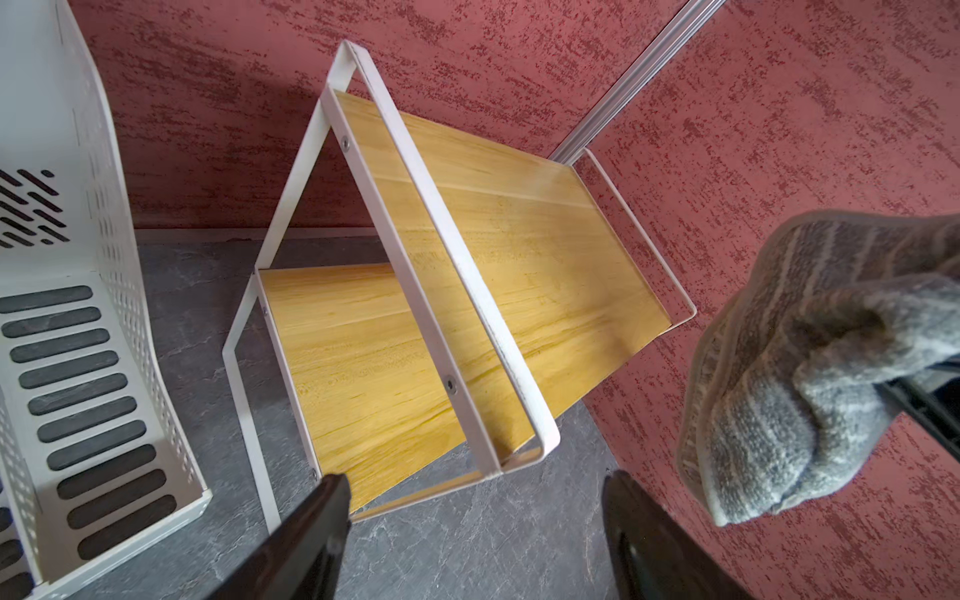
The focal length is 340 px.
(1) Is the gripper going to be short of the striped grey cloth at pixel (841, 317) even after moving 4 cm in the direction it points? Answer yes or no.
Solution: yes
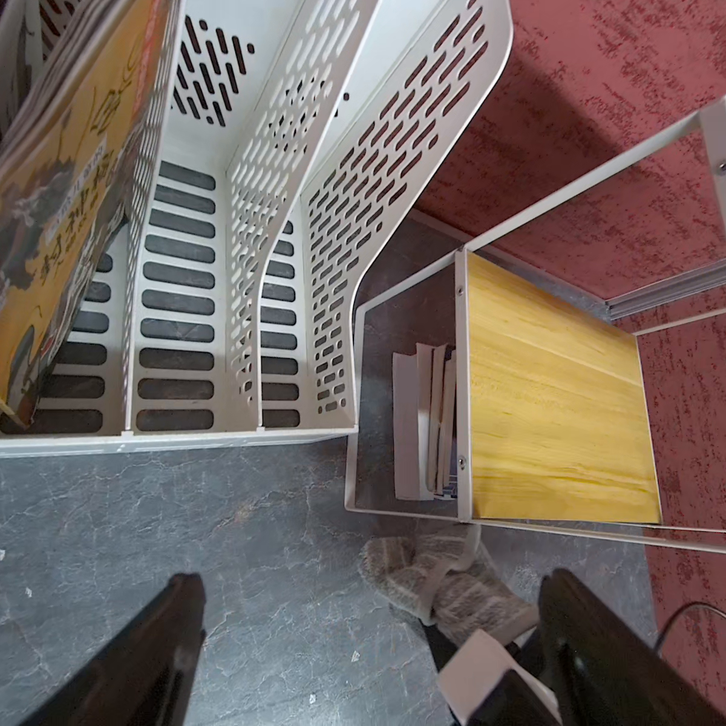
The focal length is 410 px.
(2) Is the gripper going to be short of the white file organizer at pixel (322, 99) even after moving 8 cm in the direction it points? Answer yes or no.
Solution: yes
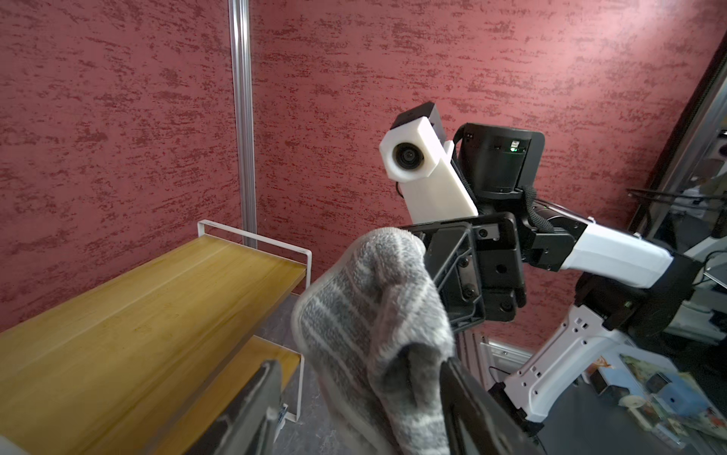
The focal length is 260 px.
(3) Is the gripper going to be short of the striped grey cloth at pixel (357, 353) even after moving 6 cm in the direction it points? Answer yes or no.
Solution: no
